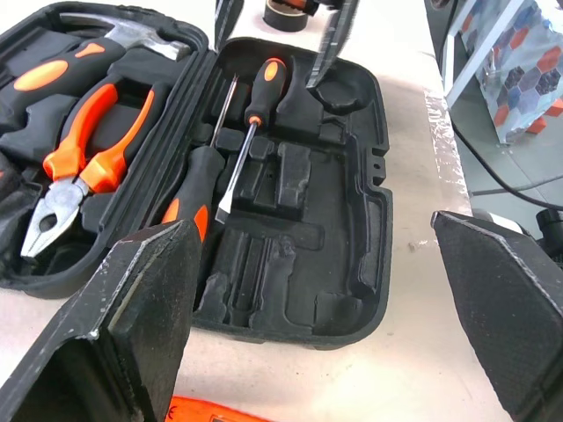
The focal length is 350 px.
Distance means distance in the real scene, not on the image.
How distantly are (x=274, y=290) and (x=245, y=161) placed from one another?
91 millimetres

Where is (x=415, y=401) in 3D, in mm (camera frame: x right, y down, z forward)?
(70, 99, 180)

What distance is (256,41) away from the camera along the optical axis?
290 mm

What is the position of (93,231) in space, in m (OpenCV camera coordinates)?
(-0.096, 0.010, 0.176)

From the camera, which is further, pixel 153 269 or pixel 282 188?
pixel 282 188

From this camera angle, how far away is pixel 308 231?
8.54 inches

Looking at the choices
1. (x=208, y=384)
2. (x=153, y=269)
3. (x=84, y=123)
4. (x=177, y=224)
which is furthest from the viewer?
(x=84, y=123)

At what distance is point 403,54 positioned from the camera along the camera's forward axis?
37.3 centimetres

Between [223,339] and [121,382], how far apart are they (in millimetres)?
126

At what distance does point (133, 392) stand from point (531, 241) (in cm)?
8.3

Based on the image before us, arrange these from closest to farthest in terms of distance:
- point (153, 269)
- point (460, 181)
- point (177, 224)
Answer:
point (153, 269) → point (177, 224) → point (460, 181)

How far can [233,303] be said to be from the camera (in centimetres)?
16.8

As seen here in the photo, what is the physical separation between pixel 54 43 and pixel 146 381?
0.28m

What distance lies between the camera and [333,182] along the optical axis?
24.3cm

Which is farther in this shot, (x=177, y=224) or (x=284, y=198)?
(x=284, y=198)

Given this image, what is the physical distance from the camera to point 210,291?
0.558 feet

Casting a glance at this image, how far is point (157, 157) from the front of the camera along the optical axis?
0.21 metres

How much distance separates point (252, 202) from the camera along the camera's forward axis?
0.706 ft

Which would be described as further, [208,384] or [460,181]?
[460,181]

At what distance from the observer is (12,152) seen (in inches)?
7.58

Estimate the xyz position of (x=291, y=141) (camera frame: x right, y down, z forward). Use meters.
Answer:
(0.007, -0.052, 0.258)

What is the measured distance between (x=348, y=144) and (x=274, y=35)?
174 millimetres

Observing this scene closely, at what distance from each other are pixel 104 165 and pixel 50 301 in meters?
0.08
